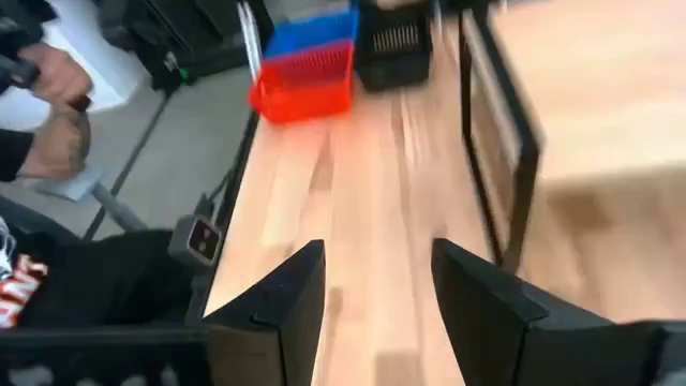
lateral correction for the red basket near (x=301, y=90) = left by 8.2 cm
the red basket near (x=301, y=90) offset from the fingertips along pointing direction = 42.7 cm
